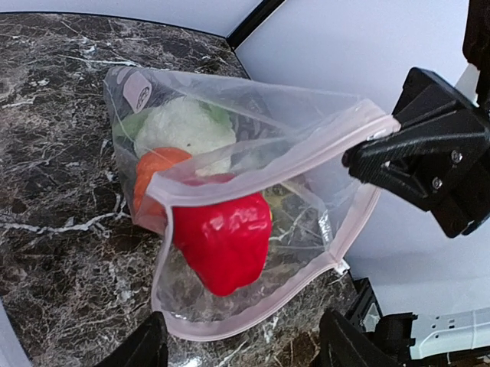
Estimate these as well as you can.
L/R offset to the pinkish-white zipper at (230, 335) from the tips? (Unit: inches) 0.3 inches left.
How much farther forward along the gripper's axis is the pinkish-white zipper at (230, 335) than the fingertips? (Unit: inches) 1.4 inches.
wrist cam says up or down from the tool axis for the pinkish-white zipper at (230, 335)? Down.
